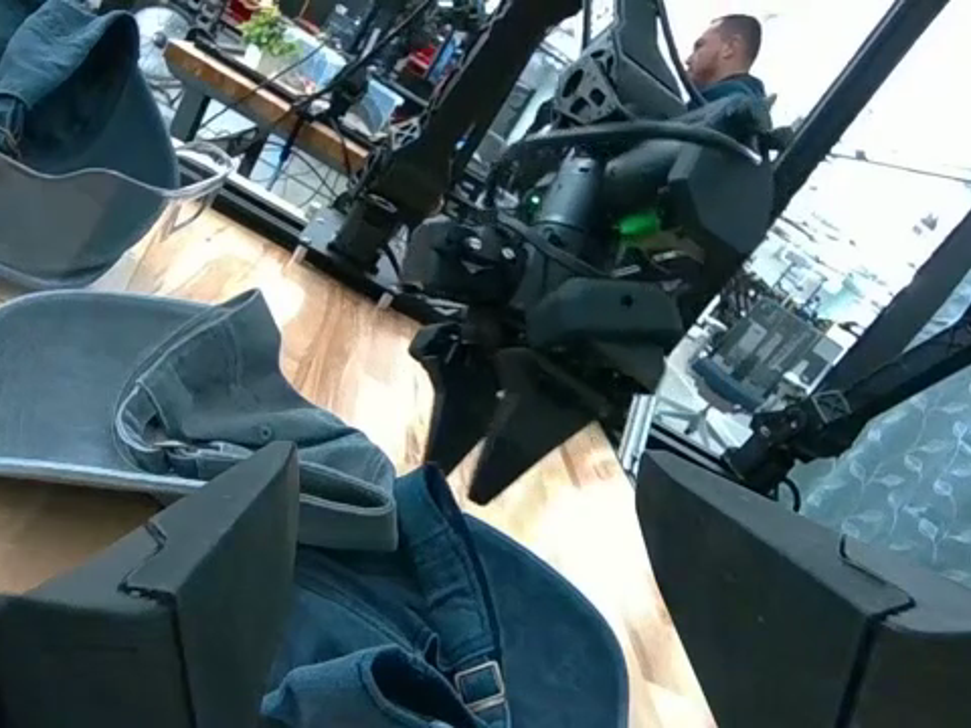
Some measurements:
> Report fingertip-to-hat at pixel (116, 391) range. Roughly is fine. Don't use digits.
Two hundred eighty-five millimetres.
